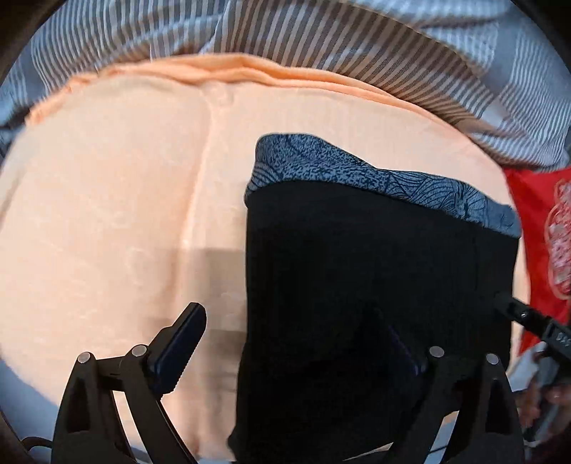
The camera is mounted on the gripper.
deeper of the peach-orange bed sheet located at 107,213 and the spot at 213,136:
spot at 213,136
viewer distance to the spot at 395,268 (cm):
13
